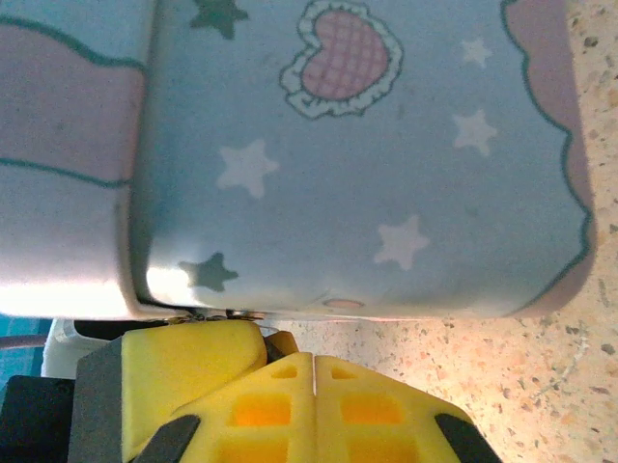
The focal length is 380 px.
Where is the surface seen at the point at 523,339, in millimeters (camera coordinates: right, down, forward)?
(55, 27, 96)

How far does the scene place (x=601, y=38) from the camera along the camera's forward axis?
8.3 centimetres

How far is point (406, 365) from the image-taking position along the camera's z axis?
141 millimetres

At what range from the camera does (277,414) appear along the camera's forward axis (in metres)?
0.073

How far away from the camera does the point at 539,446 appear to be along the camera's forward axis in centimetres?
9.0

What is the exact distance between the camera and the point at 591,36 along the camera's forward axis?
85mm

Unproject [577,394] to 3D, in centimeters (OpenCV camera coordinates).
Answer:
(5.9, 3.5, 8.3)

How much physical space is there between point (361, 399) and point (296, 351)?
0.142 feet

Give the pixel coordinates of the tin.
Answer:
[367, 154]

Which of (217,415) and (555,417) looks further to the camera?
(555,417)

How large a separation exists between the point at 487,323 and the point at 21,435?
14.6cm

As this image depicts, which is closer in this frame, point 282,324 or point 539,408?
point 539,408

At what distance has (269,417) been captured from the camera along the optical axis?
0.242 ft

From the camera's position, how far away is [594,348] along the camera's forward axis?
0.263 ft

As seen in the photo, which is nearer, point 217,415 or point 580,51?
point 217,415

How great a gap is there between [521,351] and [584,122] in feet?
0.187

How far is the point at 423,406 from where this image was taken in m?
0.066

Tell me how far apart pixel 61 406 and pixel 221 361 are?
0.075 m
